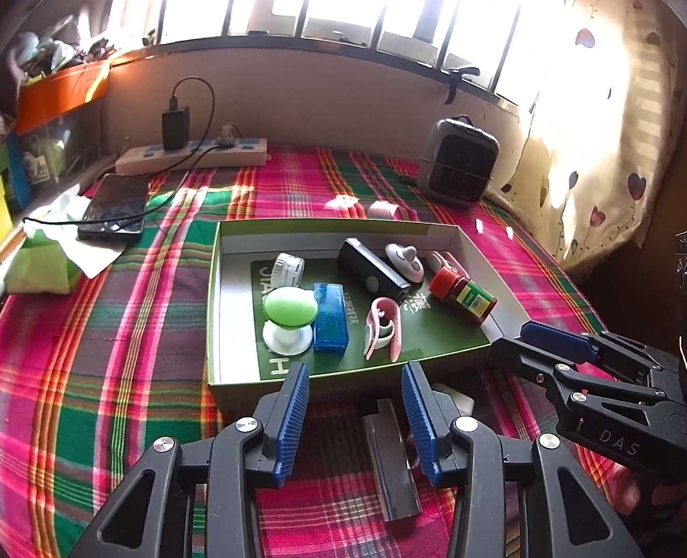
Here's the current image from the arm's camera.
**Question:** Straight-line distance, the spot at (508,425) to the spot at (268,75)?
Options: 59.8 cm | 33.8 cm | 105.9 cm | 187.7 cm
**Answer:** 59.8 cm

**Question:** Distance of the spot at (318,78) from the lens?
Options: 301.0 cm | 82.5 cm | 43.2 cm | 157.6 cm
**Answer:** 43.2 cm

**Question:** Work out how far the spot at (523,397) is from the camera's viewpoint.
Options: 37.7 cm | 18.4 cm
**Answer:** 18.4 cm

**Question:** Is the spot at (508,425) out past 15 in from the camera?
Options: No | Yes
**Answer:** No

